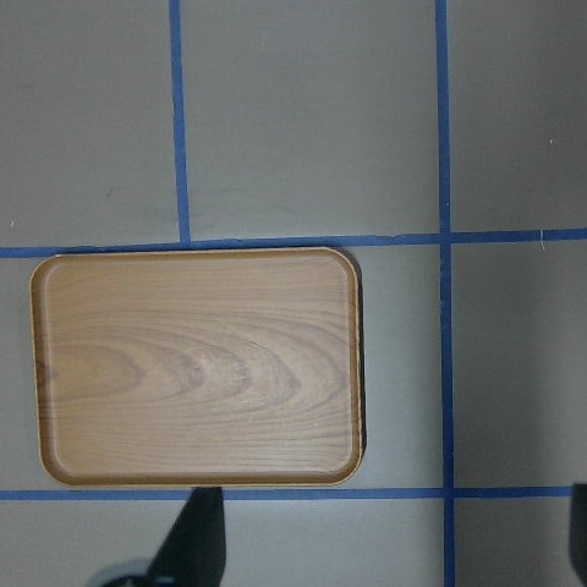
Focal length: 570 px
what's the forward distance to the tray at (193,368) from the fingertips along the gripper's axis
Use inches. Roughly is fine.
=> Around 15 in to go.
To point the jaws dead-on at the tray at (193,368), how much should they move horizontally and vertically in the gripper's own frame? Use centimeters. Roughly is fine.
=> It's 16 cm left and 5 cm down in the gripper's frame.
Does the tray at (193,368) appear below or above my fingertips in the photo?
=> The tray at (193,368) appears above the fingertips in the photo.
